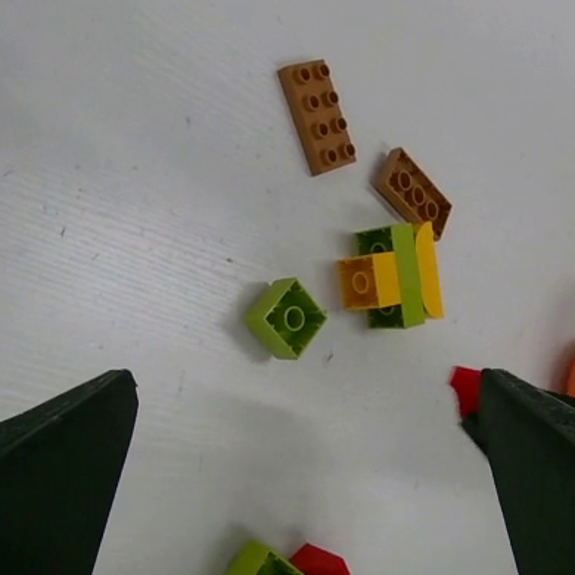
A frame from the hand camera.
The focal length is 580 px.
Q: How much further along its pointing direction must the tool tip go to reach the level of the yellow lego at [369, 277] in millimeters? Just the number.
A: 152
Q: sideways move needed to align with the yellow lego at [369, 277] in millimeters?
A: 32 to the right
